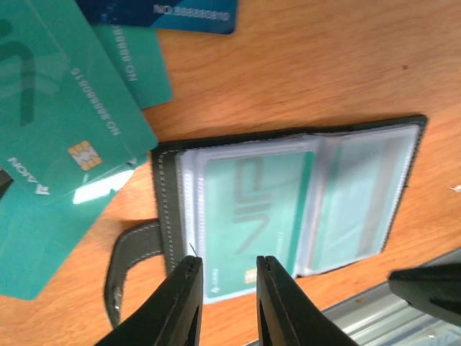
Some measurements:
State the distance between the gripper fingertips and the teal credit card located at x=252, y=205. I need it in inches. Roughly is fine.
2 inches

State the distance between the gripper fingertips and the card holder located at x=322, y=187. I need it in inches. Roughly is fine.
3 inches

